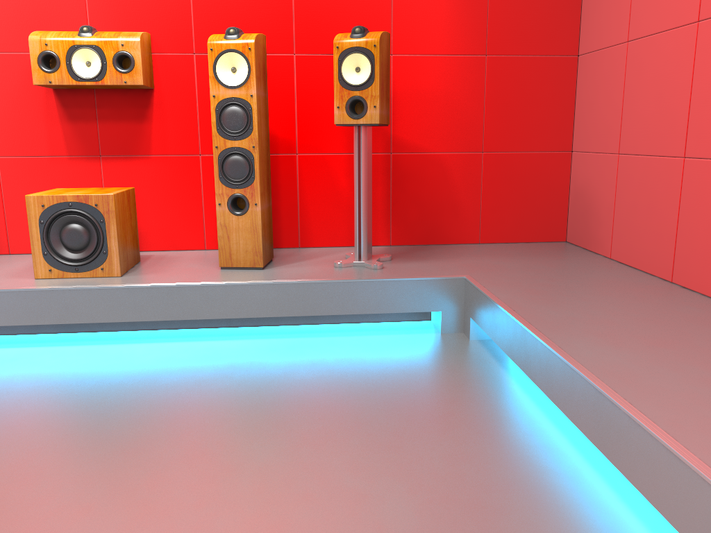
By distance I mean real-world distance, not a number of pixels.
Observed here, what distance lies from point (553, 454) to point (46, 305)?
2.00 m

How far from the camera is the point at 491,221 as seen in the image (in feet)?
11.2

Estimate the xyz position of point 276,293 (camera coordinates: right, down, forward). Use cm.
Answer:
(-33, 11, 257)

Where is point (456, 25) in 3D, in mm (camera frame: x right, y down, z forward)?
(521, -1244, 3174)

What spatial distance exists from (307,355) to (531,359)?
35.4 inches

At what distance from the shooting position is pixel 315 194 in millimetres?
3285

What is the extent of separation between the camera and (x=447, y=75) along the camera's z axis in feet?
10.6

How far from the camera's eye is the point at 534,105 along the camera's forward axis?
3.30m

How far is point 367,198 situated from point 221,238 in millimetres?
688

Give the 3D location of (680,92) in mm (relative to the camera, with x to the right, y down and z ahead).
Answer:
(1272, -680, 2408)

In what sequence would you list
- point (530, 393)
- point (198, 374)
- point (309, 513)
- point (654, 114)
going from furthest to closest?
point (654, 114) > point (198, 374) > point (530, 393) > point (309, 513)

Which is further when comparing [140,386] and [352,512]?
[140,386]

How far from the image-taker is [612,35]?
291cm

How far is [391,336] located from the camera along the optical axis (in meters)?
2.64

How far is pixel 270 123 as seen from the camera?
319 centimetres

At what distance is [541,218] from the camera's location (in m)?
3.43

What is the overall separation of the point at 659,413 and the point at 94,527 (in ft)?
4.14

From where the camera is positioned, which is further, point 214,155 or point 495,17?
point 495,17

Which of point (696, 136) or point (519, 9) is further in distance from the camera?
point (519, 9)

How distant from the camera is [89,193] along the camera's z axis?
260 cm

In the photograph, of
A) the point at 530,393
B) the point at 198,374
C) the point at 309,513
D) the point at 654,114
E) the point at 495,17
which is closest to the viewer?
the point at 309,513

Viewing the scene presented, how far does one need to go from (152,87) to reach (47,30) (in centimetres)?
56

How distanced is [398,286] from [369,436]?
95cm
